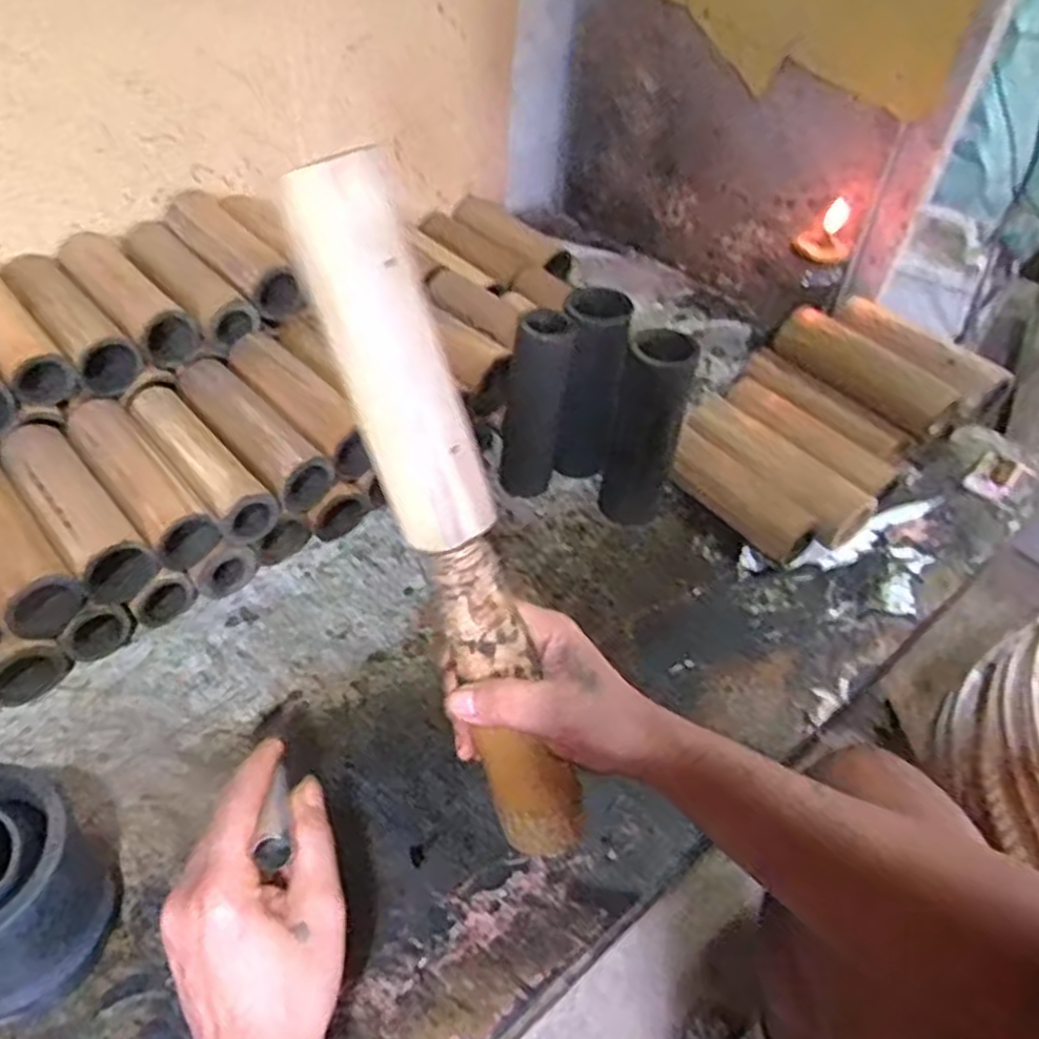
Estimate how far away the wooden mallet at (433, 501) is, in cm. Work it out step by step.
Opposite edges: (321, 159), (555, 856)
Actual size: about 36.3 cm
Size in the image = sqrt((555 - 321)^2 + (856 - 159)^2) = 735 px
Focal length: about 800 px
Depth = focal length * actual size / size in the image = 800 * 36.3 / 735 = 39.5 cm
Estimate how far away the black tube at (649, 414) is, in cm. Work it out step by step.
Opposite edges: (670, 329), (622, 524)
Actual size: about 17.2 cm
Size in the image = sqrt((670 - 622)^2 + (524 - 329)^2) = 201 px
Depth = focal length * actual size / size in the image = 800 * 17.2 / 201 = 68.5 cm
